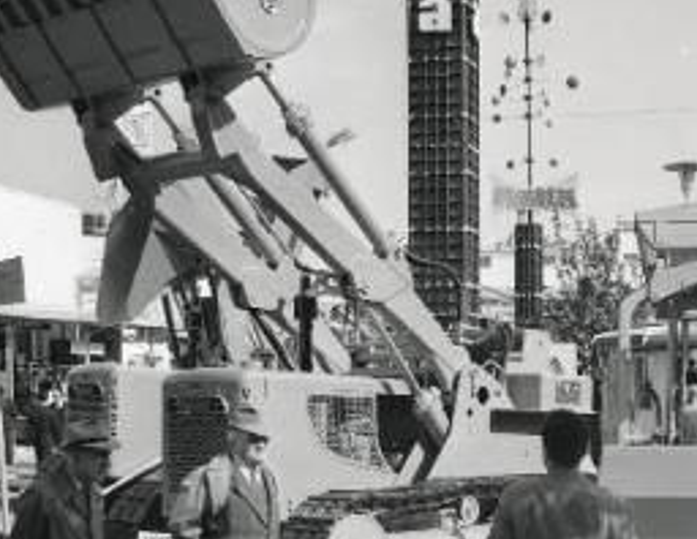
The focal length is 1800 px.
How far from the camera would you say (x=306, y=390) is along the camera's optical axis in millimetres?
11930

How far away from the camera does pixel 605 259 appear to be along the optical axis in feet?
185

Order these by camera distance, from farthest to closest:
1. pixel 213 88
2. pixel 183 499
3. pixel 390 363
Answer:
pixel 390 363 → pixel 213 88 → pixel 183 499

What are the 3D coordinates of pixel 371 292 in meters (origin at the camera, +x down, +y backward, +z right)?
(0.16, -12.44, 0.16)

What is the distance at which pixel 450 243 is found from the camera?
1443 inches

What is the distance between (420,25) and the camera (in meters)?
36.7

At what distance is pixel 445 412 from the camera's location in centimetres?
1303

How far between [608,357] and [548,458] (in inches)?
560

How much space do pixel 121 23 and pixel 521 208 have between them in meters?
27.2

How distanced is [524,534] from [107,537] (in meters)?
6.50

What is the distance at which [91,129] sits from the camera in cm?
1247

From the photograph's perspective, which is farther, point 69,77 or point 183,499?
point 69,77

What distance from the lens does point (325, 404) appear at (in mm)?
12149

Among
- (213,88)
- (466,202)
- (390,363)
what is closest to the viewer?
(213,88)

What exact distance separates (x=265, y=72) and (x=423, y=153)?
25190mm

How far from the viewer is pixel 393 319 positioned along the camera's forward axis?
1277cm

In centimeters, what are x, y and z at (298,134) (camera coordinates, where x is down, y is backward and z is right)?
(-91, -1213, -34)

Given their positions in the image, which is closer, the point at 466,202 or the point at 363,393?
the point at 363,393

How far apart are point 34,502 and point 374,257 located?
4.90 m

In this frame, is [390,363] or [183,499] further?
[390,363]

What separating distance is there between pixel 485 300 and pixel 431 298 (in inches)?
1138

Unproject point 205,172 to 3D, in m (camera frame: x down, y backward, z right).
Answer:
(-0.64, -11.91, -0.94)

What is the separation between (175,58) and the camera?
37.8 ft
